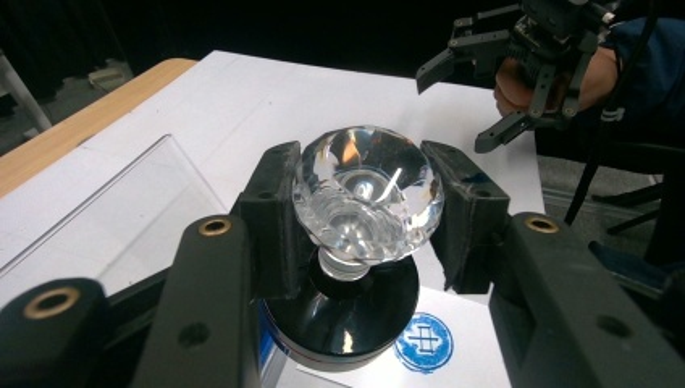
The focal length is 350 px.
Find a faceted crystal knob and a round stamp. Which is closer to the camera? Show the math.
Faceted crystal knob: at (367, 189), depth ≈ 9.6 cm
Round stamp: at (424, 343), depth ≈ 23.6 cm
Comparison: 9.6 < 23.6
Closer to the camera: faceted crystal knob
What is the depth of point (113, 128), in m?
0.420
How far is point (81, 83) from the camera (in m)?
1.837
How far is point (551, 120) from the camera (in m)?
0.266
